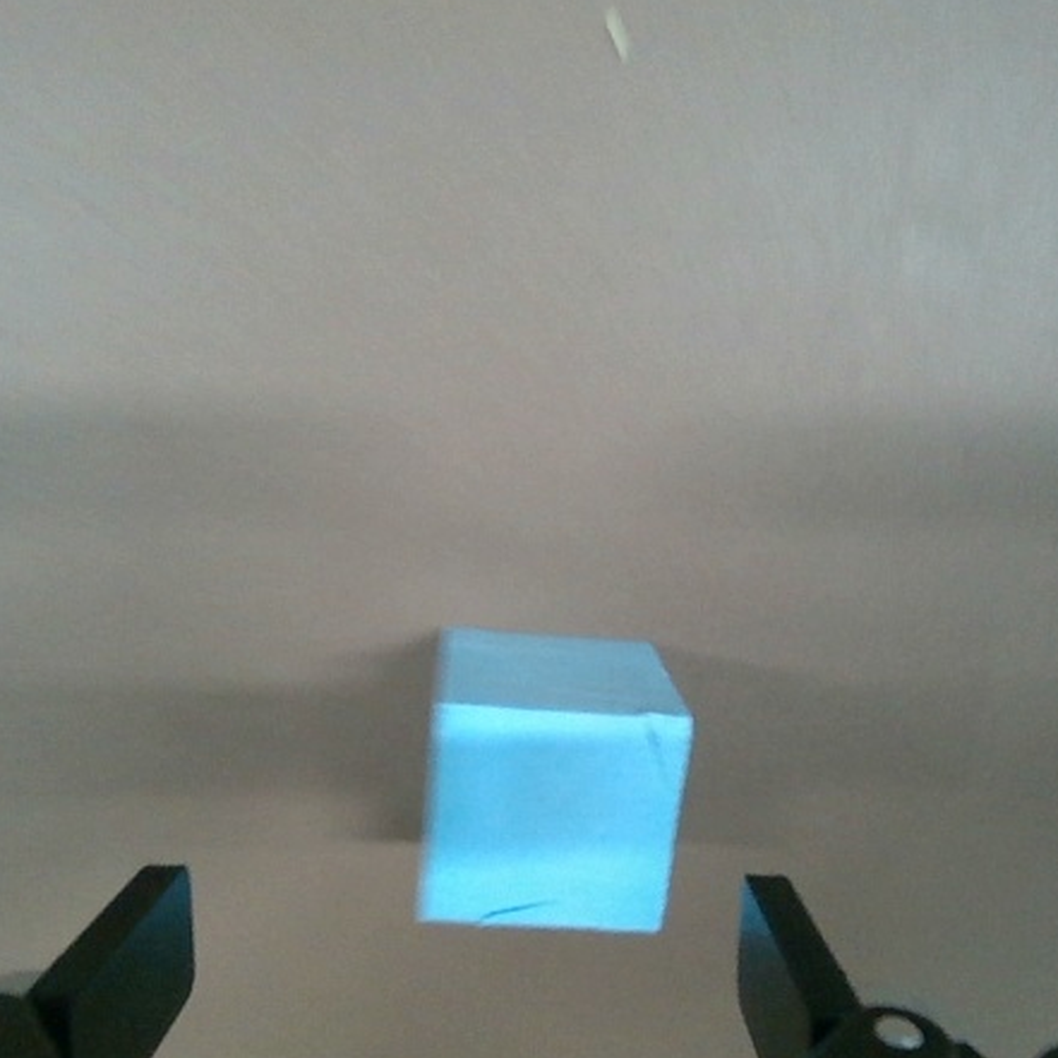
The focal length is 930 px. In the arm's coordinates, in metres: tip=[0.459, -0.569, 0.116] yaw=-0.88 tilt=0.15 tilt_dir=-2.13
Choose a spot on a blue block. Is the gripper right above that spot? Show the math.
Blue block: at (562, 735)
Spot straight below the gripper: (469, 808)
Offset right in the image ≈ 0.021 m
Offset up in the image ≈ 0.016 m
Image right, in the arm's axes = (cos(yaw), sin(yaw)) = (cos(-0.88), sin(-0.88)) = (0.637, -0.771)
Image up, in the arm's axes = (-sin(yaw), cos(yaw)) = (0.771, 0.637)
Move = offset right · image right + offset up · image up = 0.021 · (0.637, -0.771) + 0.016 · (0.771, 0.637) = (0.026, -0.006) m
New position = tip + move = (0.459, -0.569) + (0.026, -0.006) = (0.485, -0.575) m
Length of the move = √(0.026² + (-0.006)²) = 0.027 m
Lined up (within 0.02 m)? 0.027 ≥ 0.02, so no
